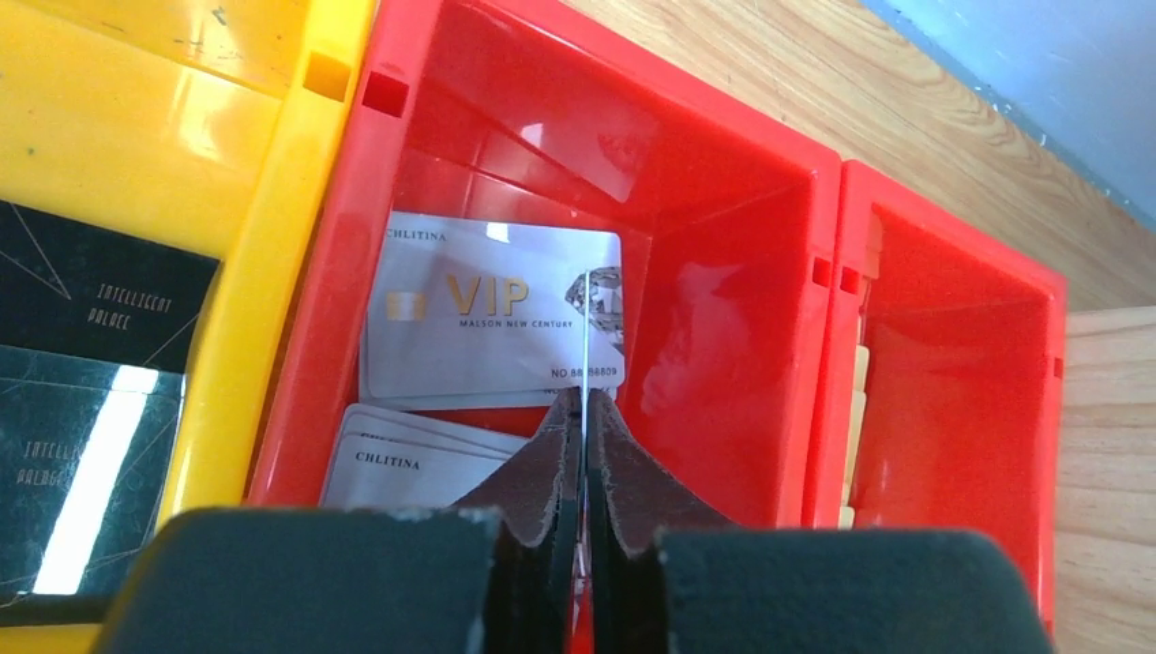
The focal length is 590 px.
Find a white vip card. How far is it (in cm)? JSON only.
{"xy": [479, 303], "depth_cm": 18.5}
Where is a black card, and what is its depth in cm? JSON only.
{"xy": [102, 289], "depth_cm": 14.1}
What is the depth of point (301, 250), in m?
0.097
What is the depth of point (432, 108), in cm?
15.3
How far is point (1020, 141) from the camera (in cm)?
35.7
